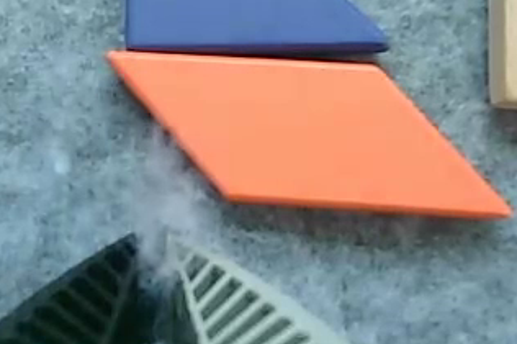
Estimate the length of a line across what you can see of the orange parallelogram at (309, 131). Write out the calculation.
True size ≈ 2.5 cm
Edge pixels: (304, 207), (314, 61)
Size in the image = √((314 − 304)² + (207 − 61)²) = 146 px
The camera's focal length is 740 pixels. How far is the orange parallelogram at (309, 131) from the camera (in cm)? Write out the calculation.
Distance from the camera = focal length × true size ÷ size in the image = 740 × 2.5 ÷ 146 = 12.7 cm
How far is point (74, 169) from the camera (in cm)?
13.6
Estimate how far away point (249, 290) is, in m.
0.110
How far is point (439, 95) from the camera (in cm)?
13.5
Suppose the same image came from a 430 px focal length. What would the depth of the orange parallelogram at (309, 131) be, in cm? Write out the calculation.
Distance from the camera = focal length × true size ÷ size in the image = 430 × 2.5 ÷ 146 = 7.4 cm
